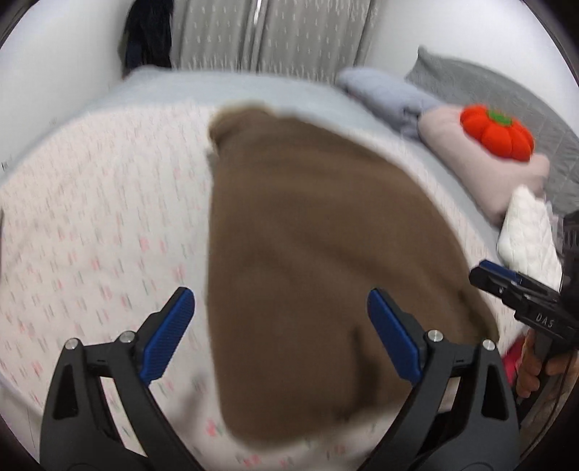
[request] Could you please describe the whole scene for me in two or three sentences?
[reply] A piece of dark brown fabric, possibly a garment, lies spread over a bed with a light patterned sheet. Pillows and a red-orange pumpkin-shaped cushion sit toward the far end, with pale curtains behind. Two blue-padded gripper fingers reach in from the bottom edge, and part of a person's hand is visible at the right.
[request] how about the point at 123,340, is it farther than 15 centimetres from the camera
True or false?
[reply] false
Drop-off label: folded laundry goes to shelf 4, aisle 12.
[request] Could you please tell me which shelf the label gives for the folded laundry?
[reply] Shelf 4.
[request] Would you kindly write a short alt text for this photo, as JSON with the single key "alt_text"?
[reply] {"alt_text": "Gripper fingers with blue pads in front of brown fabric spread on a bed"}
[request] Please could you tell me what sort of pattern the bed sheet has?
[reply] The pale sheet has a repeating print of small, blurry reddish and greenish motifs.
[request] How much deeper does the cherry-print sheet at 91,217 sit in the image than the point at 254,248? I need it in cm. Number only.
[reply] 6.6
